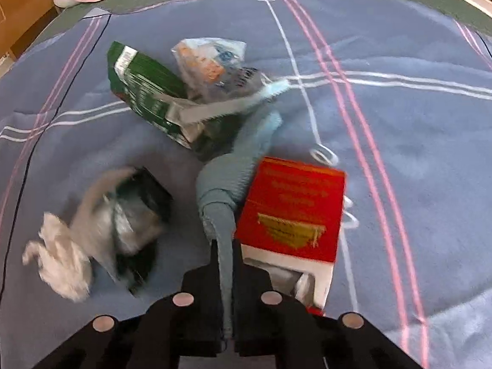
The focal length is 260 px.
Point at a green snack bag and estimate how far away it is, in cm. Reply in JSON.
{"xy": [145, 93], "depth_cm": 19.2}
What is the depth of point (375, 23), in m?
0.28
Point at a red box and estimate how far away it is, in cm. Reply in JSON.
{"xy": [293, 212], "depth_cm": 13.4}
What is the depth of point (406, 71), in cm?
22.4
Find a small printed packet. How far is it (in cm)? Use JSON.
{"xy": [207, 61], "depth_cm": 22.2}
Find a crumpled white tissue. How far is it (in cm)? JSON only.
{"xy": [63, 258], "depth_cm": 13.1}
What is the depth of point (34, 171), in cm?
21.8
